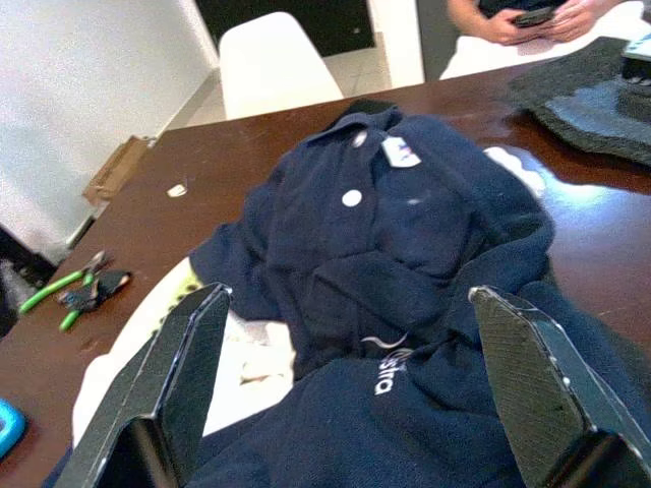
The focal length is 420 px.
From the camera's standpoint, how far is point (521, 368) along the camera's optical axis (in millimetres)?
86

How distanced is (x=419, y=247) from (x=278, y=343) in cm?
13.2

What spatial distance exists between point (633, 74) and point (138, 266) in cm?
60.7

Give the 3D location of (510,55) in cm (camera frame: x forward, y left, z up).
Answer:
(98.3, -44.0, 44.4)

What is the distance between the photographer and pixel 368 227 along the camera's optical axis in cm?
26.5

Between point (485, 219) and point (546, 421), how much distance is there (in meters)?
0.18

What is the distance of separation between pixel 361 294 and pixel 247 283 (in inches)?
4.10

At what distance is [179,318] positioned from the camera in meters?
0.09

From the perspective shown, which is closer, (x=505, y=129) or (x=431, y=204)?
(x=431, y=204)

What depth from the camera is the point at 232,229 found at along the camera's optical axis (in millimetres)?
360

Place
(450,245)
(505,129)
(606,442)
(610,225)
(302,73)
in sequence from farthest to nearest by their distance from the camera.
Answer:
(302,73), (505,129), (610,225), (450,245), (606,442)

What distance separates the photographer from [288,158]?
32.9 cm

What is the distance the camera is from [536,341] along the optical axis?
0.268ft

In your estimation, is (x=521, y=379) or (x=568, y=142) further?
(x=568, y=142)

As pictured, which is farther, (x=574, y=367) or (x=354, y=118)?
(x=354, y=118)

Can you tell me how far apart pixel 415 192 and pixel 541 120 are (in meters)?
0.27

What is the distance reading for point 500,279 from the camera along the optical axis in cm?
20.6

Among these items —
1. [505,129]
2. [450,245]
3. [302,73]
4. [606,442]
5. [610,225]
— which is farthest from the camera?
[302,73]

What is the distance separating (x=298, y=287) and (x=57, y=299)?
398 mm

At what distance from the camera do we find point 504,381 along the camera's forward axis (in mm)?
93

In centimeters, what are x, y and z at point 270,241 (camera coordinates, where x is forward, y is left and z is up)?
(30.7, 4.1, 0.0)

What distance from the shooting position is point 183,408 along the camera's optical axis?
3.00 inches

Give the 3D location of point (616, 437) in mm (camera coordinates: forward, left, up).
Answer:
(64, -45, -31)
